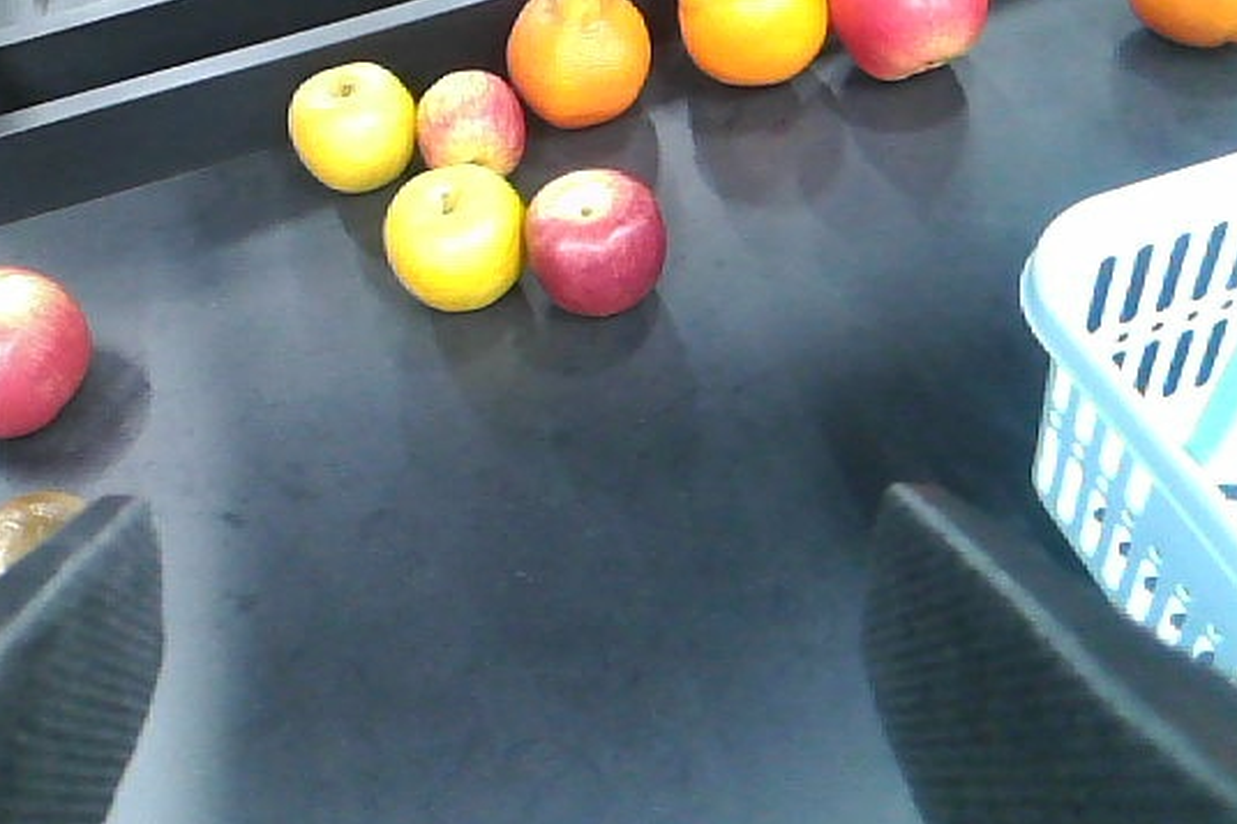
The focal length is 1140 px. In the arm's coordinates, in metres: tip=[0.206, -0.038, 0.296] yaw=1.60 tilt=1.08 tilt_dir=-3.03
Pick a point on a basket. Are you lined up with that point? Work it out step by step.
Basket: at (1152, 285)
Spot straight below the gripper: below the picture
Error right in the picture: about 0.224 m
Error up in the picture: about 0.245 m
Picture right, in the arm's axes = (cos(yaw), sin(yaw)) = (cos(1.60), sin(1.60)) = (-0.029, 1.000)
Picture up, in the arm's axes = (-sin(yaw), cos(yaw)) = (-1.000, -0.029)
Move = error right * picture right + error up * picture up = 0.224 * (-0.029, 1.000) + 0.245 * (-1.000, -0.029) = (-0.251, 0.217) m
Target = tip + move = (0.206, -0.038) + (-0.251, 0.217) = (-0.045, 0.179) m
Distance to move = sqrt((-0.251)^2 + 0.217^2) = 0.332 m
Lined up (within 0.02 m)? 0.332 >= 0.02, so no
